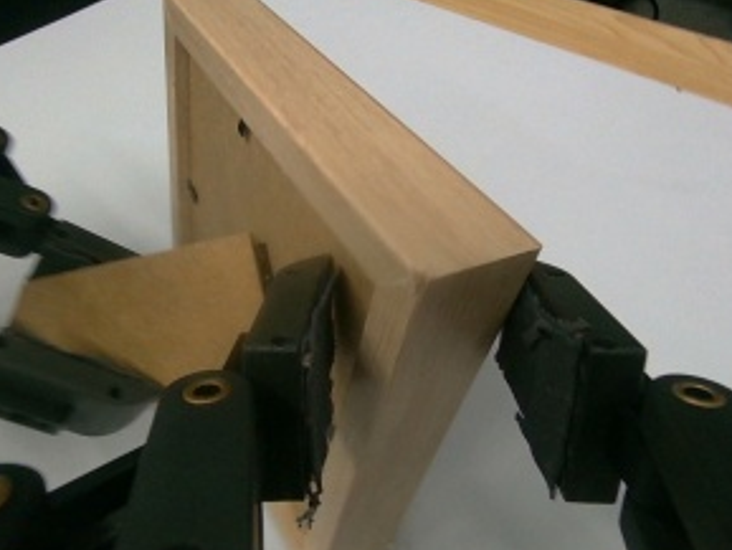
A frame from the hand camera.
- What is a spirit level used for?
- A spirit level is used to check whether a surface is perfectly horizontal or vertical.
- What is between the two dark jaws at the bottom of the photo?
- The corner of a wooden frame.
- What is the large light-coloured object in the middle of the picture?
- It is a wooden picture frame seen from the back.
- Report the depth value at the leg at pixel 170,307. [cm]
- Approx. 13.9 cm.
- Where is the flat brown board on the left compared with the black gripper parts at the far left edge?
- The flat brown board is next to the black gripper parts, just to their right.
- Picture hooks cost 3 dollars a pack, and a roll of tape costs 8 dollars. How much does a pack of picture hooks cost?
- 3 dollars
